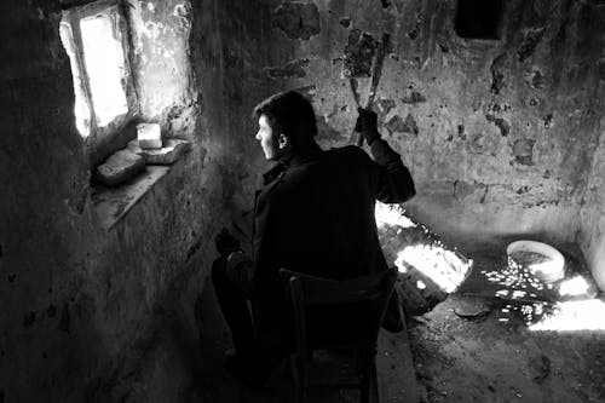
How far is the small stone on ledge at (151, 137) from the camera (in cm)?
261.7
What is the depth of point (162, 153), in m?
2.59
